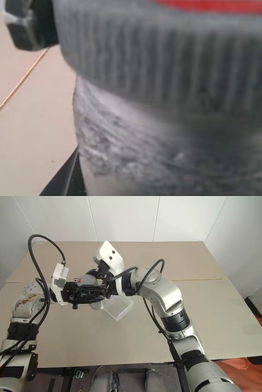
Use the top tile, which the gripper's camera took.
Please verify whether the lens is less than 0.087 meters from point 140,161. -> yes
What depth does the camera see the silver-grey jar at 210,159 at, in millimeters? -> about 54 millimeters
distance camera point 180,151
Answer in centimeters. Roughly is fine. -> about 5 centimeters
